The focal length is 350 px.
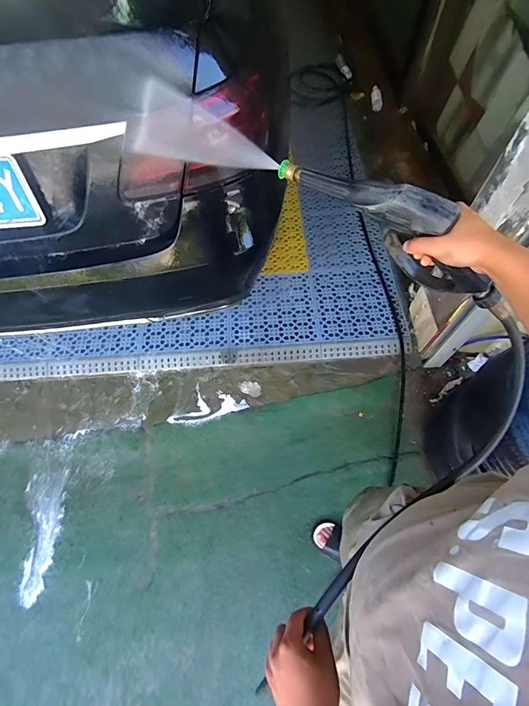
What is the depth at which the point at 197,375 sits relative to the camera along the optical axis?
1.565m

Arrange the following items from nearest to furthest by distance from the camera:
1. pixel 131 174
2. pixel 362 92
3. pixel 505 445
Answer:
pixel 131 174 < pixel 505 445 < pixel 362 92

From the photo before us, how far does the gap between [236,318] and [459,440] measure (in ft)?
3.363

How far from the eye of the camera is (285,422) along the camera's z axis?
148.7 centimetres

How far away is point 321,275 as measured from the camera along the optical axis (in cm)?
176.0

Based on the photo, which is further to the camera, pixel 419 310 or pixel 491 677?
pixel 419 310

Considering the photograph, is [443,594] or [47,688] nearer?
[443,594]

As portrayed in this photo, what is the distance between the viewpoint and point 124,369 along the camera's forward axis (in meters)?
1.534

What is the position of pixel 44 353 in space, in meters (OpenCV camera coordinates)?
(-0.941, 0.001, 1.497)

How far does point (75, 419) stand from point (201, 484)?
60.3 centimetres

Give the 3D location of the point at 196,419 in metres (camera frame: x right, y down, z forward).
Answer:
(-0.288, 0.282, 1.490)

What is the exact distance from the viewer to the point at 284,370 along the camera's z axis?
1569mm

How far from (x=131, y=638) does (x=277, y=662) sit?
1.085 metres

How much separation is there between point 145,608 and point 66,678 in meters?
0.309

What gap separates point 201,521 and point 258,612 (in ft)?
1.179

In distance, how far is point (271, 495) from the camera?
1366mm

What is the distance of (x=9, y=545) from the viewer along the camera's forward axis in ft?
4.246

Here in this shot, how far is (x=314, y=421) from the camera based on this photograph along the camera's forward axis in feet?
4.829

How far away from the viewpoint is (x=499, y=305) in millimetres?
504

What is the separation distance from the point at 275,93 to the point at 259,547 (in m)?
1.588

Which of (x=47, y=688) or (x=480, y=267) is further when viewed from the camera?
(x=47, y=688)

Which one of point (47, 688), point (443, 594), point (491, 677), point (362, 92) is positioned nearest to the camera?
point (491, 677)

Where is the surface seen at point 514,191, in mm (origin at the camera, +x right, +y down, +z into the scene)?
(615, -397, 860)
